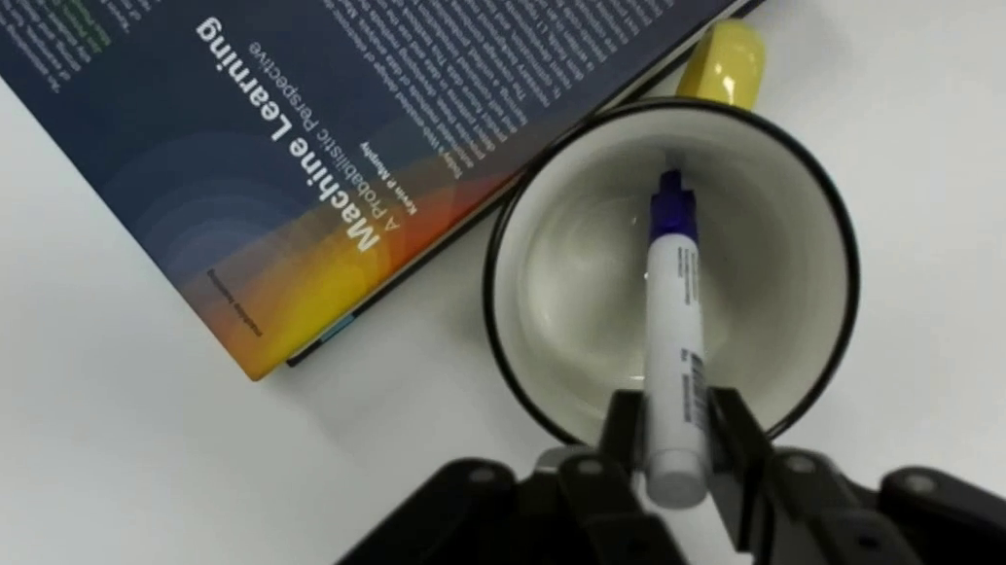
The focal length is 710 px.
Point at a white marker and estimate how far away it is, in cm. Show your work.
Pixel: (674, 310)
Endpoints: (645, 339), (704, 337)
Size in the image = √((704 - 645)² + (339 - 337)²) = 59 px
True size ≈ 1.4 cm
Distance from the camera = focal length × true size / size in the image = 710 × 1.4 / 59 = 16.8 cm
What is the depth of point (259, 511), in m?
0.280
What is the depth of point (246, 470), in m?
0.278
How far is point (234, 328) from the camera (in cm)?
22.4
